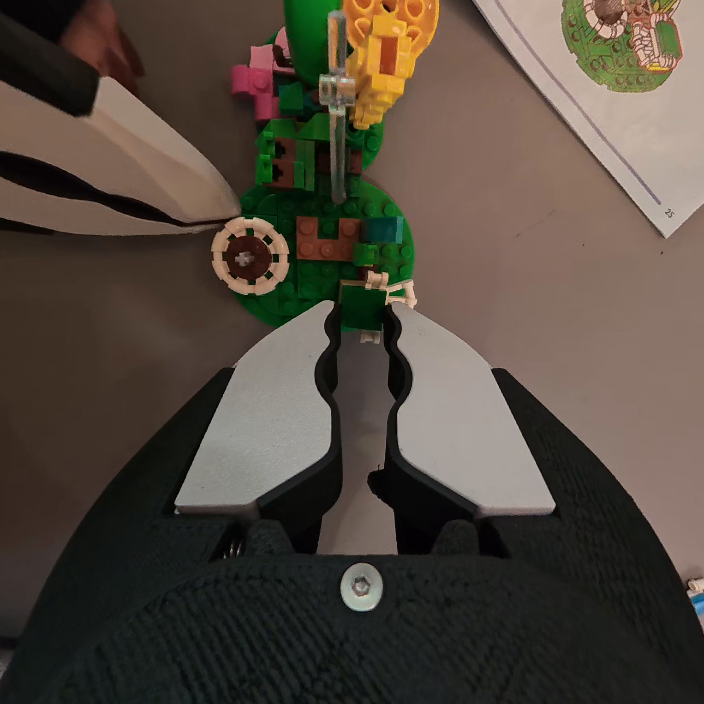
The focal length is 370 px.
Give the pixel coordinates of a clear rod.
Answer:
(336, 111)

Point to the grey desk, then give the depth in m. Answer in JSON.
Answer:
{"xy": [545, 318], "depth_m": 0.166}

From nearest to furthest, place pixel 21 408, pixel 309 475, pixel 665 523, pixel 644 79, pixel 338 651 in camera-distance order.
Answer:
pixel 338 651
pixel 309 475
pixel 644 79
pixel 21 408
pixel 665 523

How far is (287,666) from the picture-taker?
46 millimetres

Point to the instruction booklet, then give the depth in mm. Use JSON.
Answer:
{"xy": [593, 30], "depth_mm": 128}

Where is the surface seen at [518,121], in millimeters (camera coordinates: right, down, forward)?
(66, -92, 139)

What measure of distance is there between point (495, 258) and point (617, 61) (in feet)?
0.28

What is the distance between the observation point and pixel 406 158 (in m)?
0.14

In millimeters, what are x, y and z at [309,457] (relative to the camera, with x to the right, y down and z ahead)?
(-8, 20, 74)

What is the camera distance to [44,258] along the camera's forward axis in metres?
0.15

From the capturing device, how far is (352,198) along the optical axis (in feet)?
0.46

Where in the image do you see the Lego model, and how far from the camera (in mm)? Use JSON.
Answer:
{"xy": [325, 222], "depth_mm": 139}

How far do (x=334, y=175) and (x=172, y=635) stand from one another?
0.396 feet

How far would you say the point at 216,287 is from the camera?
0.16 m

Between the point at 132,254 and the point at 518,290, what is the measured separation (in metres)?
0.17

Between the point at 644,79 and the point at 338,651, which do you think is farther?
the point at 644,79

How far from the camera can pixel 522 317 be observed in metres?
0.17

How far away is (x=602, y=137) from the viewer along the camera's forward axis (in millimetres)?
141

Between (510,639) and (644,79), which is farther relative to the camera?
(644,79)

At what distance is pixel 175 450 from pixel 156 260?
0.356 feet

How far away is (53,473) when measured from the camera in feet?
0.61
